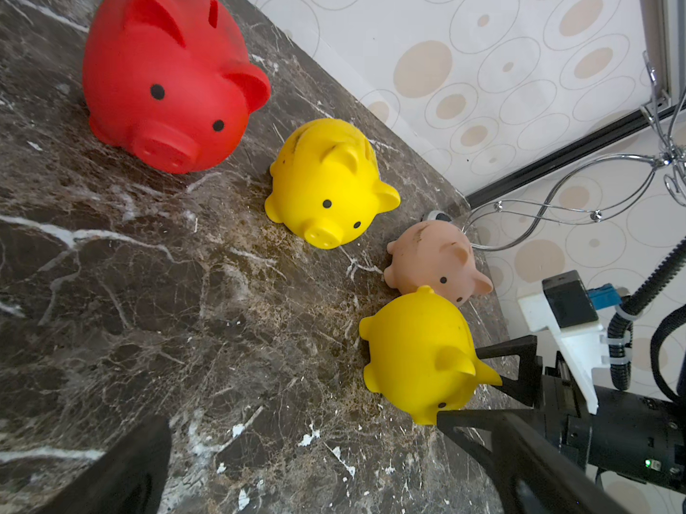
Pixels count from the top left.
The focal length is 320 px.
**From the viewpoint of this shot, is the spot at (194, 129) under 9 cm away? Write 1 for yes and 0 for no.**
0

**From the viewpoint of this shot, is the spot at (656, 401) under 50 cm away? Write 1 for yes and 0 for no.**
1

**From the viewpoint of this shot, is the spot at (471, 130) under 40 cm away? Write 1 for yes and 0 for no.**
0

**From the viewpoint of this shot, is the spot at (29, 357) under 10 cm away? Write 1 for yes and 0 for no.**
0

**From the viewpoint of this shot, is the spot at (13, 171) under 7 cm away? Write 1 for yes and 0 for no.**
0

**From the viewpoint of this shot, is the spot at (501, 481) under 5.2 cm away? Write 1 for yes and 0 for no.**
0

